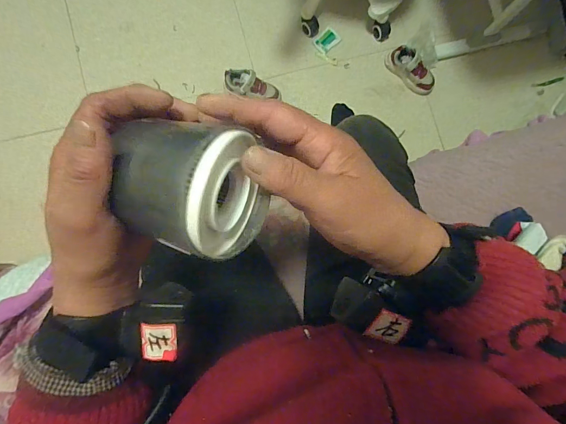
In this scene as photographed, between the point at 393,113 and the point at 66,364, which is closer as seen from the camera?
the point at 66,364

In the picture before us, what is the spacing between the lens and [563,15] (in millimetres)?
1273

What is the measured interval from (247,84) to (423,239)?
1027mm

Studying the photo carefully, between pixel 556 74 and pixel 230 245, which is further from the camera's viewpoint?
pixel 556 74

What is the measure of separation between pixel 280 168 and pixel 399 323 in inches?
5.34

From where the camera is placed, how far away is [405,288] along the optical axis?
8.05 inches

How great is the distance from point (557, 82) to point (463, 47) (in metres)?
0.414

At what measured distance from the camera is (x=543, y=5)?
1.297 meters

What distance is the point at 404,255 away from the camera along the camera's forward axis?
0.183 meters

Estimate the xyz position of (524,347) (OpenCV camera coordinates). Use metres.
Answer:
(0.148, 0.083, 0.192)

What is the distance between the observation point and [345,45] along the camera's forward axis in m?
1.219

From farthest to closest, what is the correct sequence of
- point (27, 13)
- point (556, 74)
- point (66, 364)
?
1. point (556, 74)
2. point (27, 13)
3. point (66, 364)

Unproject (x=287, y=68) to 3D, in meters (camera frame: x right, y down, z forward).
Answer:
(0.016, -0.534, 1.192)

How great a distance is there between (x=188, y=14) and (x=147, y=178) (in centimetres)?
125.6

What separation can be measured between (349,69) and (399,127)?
29.0 centimetres

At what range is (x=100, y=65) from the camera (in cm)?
114.1

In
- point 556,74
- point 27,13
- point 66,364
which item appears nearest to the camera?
point 66,364

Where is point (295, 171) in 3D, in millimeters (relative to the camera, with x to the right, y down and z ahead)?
(6, -20, 157)

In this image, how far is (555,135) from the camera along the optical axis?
56.2 cm

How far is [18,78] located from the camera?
1.175m

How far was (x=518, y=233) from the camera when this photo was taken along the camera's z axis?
0.472m

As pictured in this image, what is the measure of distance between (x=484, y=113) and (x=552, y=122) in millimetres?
864

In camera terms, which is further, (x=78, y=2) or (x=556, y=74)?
(x=556, y=74)
